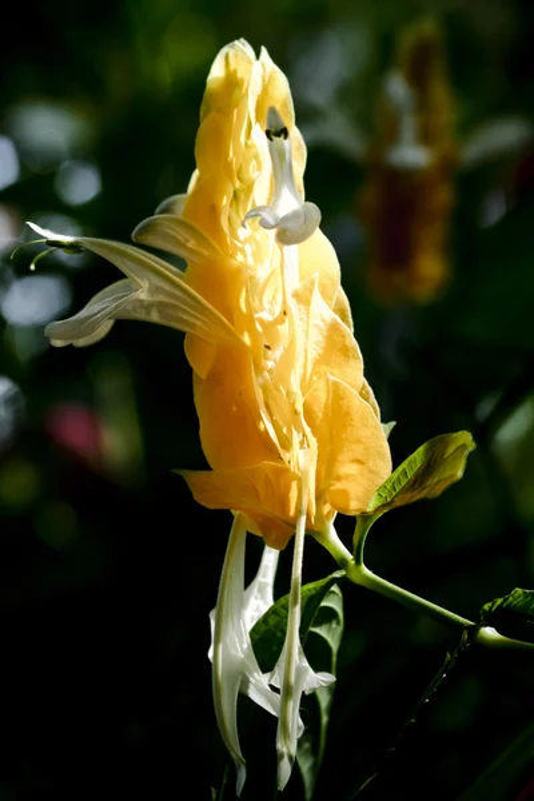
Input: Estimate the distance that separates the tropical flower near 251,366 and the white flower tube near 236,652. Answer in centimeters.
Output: 4.5 centimeters.
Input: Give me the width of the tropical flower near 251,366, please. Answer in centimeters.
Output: 4.8 centimeters.
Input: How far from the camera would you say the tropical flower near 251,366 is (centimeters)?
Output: 25.0 centimeters.
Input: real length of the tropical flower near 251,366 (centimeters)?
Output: 11.5 centimeters.
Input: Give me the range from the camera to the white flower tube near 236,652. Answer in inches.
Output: 10.0 inches.
